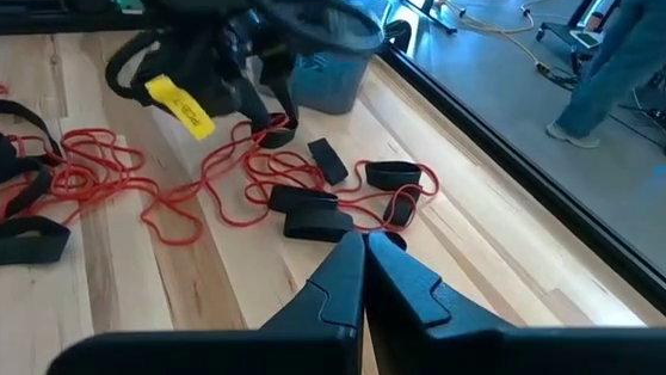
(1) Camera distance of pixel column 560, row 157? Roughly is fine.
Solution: 206 centimetres
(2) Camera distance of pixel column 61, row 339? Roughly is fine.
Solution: 23 centimetres
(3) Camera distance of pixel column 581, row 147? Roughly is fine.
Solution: 216 centimetres
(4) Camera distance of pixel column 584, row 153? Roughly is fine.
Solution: 213 centimetres
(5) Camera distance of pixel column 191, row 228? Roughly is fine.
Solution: 30 centimetres
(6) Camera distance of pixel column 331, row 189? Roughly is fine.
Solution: 36 centimetres
